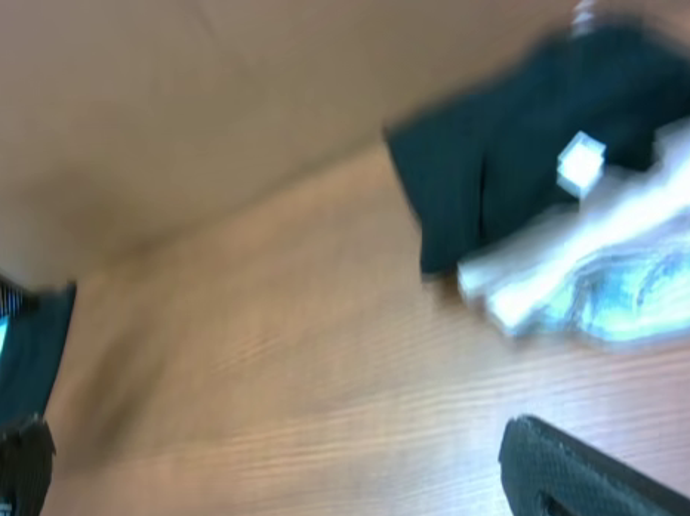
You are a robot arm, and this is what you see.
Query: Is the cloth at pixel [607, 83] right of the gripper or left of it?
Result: Right.
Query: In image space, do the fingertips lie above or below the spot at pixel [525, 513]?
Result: Above.
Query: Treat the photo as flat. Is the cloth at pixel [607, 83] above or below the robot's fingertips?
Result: Above.
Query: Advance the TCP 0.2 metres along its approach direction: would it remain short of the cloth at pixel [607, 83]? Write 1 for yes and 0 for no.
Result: 1
